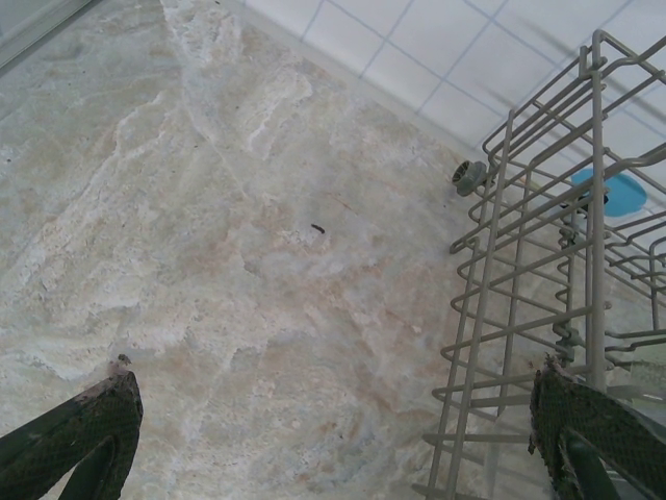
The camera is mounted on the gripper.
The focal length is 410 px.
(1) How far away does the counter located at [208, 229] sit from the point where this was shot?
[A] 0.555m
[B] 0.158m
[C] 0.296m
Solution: [C] 0.296m
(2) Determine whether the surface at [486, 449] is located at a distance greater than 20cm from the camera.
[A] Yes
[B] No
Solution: [A] Yes
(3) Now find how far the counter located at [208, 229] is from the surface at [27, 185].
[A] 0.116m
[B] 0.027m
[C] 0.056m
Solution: [A] 0.116m
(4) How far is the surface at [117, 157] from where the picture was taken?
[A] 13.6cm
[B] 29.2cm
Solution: [B] 29.2cm
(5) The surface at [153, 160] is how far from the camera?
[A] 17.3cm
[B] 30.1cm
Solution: [B] 30.1cm
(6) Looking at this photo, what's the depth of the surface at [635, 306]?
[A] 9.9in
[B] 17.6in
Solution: [B] 17.6in
